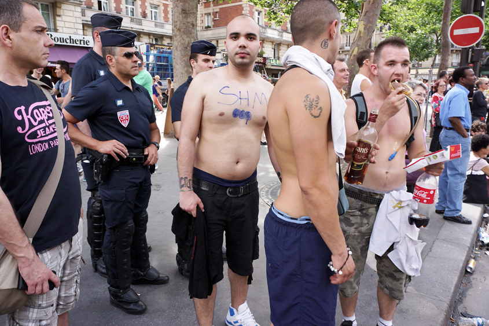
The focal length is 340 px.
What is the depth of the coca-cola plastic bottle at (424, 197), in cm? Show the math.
Edges: (428, 174), (417, 227)
Real span ~ 40.0 cm
Span in the image = sqrt((428 - 417)**2 + (227 - 174)**2) = 54 px
Depth = focal length * real span / span in the image = 340 * 40.0 / 54 = 251.9 cm
